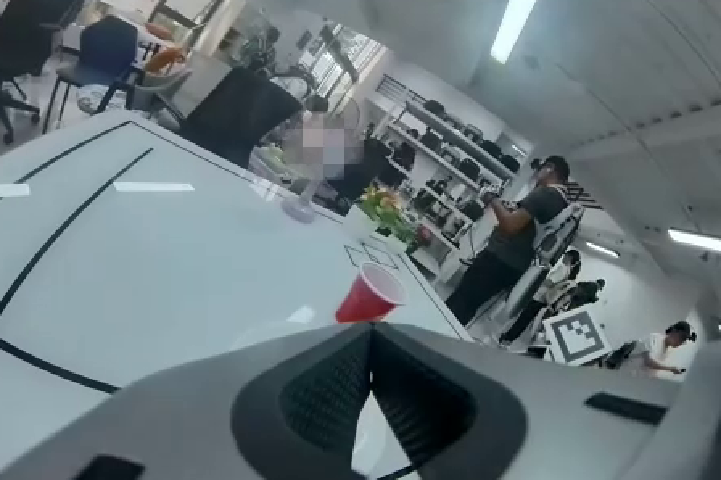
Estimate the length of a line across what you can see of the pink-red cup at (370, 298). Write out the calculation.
True size ≈ 5.5 cm
Opposite edges: (350, 288), (391, 310)
Size in the image = √((391 − 350)² + (310 − 288)²) = 47 px
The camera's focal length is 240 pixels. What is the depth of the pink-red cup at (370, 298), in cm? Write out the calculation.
Distance = focal length × true size ÷ size in the image = 240 × 5.5 ÷ 47 = 28.1 cm
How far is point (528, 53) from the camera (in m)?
2.032
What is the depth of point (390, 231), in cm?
66.6
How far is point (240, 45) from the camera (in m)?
3.377
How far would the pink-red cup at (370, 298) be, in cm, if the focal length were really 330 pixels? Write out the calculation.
Distance = focal length × true size ÷ size in the image = 330 × 5.5 ÷ 47 = 38.6 cm
